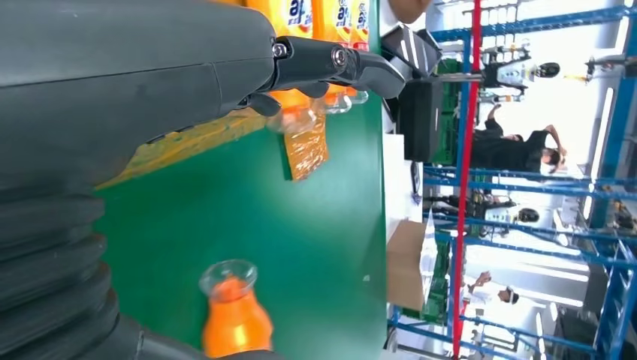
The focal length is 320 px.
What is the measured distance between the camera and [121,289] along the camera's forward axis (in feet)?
0.937
